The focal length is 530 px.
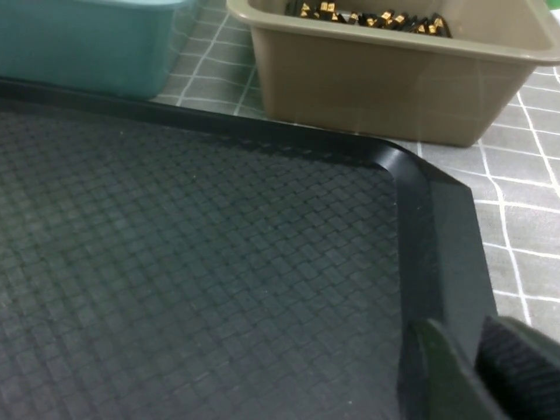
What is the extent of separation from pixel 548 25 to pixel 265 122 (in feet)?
0.749

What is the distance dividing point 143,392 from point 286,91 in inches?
9.44

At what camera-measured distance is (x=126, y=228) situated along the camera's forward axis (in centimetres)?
30.6

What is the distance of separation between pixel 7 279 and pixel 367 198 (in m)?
0.218

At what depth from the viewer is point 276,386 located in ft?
0.786

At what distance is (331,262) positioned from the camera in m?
0.302

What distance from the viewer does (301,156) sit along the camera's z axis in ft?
1.244

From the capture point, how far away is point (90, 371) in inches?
9.27

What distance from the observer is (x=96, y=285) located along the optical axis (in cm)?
27.2

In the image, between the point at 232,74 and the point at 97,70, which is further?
the point at 232,74

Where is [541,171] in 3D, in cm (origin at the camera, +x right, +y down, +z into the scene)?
(19.3, -2.8, 39.8)

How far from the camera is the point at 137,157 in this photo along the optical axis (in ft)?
1.177

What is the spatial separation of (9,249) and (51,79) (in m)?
0.179

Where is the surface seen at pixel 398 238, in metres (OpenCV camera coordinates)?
(0.072, 0.018, 0.322)

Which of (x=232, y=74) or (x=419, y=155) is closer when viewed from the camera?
(x=419, y=155)

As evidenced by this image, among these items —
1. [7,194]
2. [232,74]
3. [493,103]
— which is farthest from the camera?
[232,74]

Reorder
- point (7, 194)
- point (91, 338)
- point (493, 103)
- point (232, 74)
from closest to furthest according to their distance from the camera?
point (91, 338)
point (7, 194)
point (493, 103)
point (232, 74)

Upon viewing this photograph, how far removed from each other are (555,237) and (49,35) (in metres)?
0.367

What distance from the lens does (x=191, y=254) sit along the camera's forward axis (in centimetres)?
29.6

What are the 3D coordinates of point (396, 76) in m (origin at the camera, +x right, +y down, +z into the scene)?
(0.079, -0.091, 0.364)

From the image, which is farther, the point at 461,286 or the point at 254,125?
the point at 254,125

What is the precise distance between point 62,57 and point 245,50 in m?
0.176

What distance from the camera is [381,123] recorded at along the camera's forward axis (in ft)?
1.314
